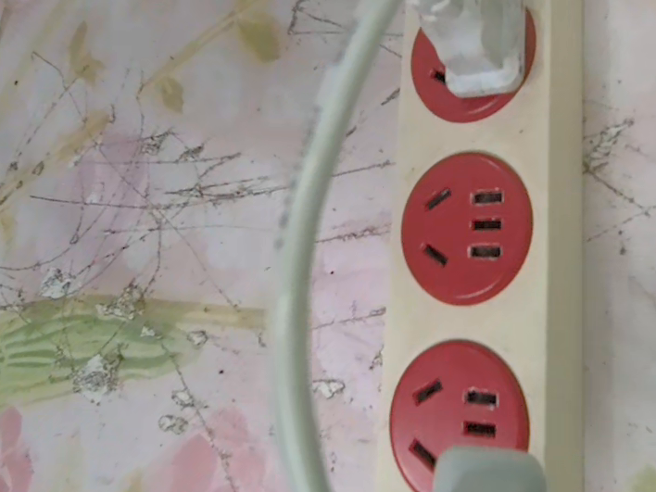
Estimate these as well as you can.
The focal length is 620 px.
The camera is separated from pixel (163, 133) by 0.29 meters.
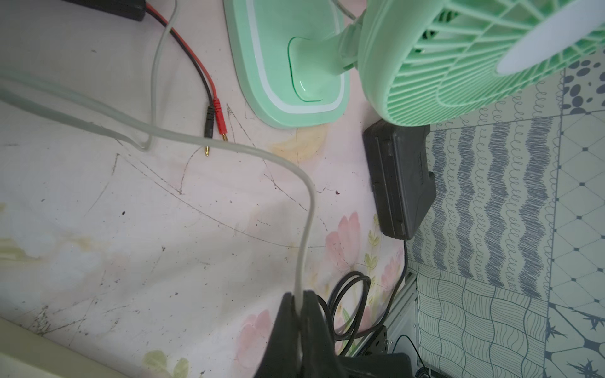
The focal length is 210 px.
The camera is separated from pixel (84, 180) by 0.16 meters.
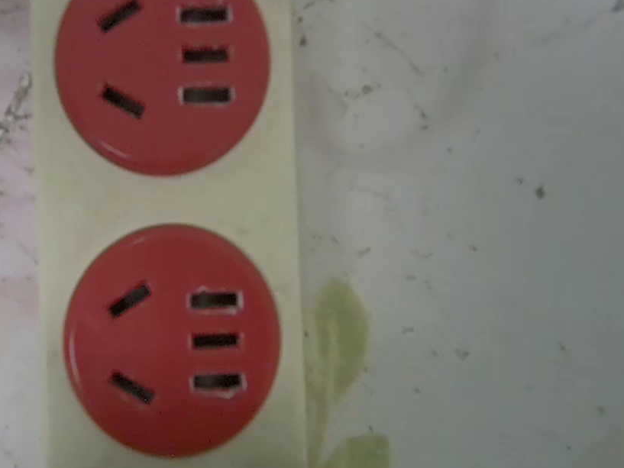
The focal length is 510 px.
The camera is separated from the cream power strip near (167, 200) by 0.09 meters.
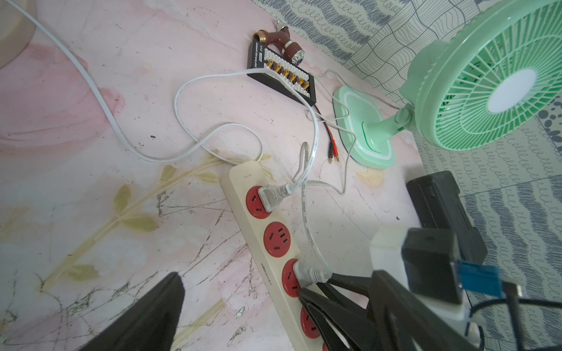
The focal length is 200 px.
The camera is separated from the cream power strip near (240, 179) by 0.23 meters.
